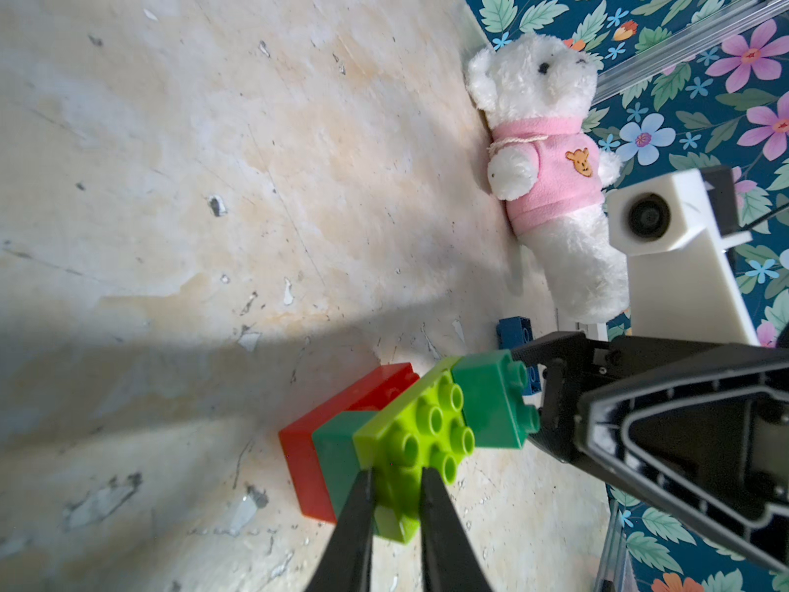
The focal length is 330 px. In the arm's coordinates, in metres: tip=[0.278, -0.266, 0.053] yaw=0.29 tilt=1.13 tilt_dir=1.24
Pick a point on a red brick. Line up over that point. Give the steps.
Red brick: at (304, 447)
Where the gripper would land: (401, 484)
Error right in the picture ~ -0.013 m
Error up in the picture ~ 0.009 m
Picture right, in the arm's axes = (cos(yaw), sin(yaw)) = (cos(0.29), sin(0.29)) = (0.958, 0.286)
Picture up, in the arm's axes = (-sin(yaw), cos(yaw)) = (-0.286, 0.958)
Move = error right * picture right + error up * picture up = -0.013 * (0.958, 0.286) + 0.009 * (-0.286, 0.958) = (-0.015, 0.005) m
Target = tip + move = (0.278, -0.266) + (-0.015, 0.005) = (0.263, -0.261) m
Length of the move = sqrt((-0.015)**2 + 0.005**2) = 0.016 m
Lined up before the move (within 0.02 m)? 0.016 < 0.02, so yes
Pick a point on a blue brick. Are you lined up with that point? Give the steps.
Blue brick: at (513, 331)
Where the gripper would land: (401, 484)
Error right in the picture ~ 0.184 m
Error up in the picture ~ 0.086 m
Picture right, in the arm's axes = (cos(yaw), sin(yaw)) = (cos(0.29), sin(0.29)) = (0.958, 0.286)
Picture up, in the arm's axes = (-sin(yaw), cos(yaw)) = (-0.286, 0.958)
Move = error right * picture right + error up * picture up = 0.184 * (0.958, 0.286) + 0.086 * (-0.286, 0.958) = (0.152, 0.135) m
Target = tip + move = (0.278, -0.266) + (0.152, 0.135) = (0.430, -0.131) m
Length of the move = sqrt(0.152**2 + 0.135**2) = 0.203 m
Lined up (within 0.02 m)? 0.203 >= 0.02, so no
